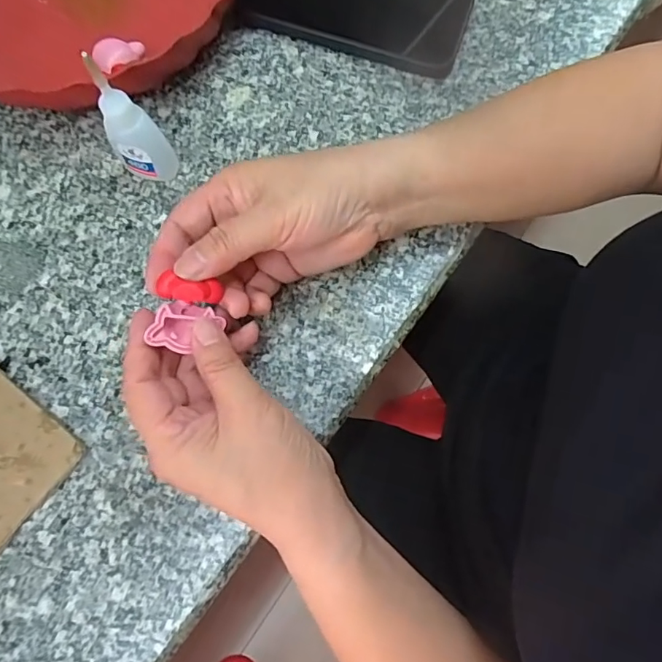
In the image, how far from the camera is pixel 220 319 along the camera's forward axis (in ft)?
0.844

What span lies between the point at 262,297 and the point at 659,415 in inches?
7.30

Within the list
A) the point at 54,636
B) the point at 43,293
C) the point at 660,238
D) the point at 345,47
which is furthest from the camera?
the point at 345,47

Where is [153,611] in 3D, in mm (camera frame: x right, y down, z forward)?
(-93, 148, 260)

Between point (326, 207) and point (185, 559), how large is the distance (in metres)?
0.201

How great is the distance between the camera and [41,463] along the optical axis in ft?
0.907

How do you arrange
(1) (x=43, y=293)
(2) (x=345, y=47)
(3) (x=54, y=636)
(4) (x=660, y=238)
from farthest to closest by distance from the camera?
1. (2) (x=345, y=47)
2. (1) (x=43, y=293)
3. (3) (x=54, y=636)
4. (4) (x=660, y=238)

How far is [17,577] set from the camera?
0.266 m

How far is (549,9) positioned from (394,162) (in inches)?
8.77

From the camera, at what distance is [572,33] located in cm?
34.7

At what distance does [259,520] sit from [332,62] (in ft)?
1.000

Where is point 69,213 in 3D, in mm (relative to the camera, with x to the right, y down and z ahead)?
(-168, -76, 319)

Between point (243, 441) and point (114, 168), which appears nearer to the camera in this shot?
point (243, 441)

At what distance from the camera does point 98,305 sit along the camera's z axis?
0.995ft

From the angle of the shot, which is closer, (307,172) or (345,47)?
(307,172)

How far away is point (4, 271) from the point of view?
0.309 m

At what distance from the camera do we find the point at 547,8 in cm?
35.3

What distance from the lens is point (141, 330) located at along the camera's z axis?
0.790ft

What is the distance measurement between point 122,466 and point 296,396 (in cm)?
10.5

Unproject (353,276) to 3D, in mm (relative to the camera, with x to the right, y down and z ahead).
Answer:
(15, -34, 304)

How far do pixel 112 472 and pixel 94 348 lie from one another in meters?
0.074

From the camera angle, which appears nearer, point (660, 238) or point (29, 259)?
point (660, 238)

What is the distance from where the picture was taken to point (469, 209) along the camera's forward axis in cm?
28.4
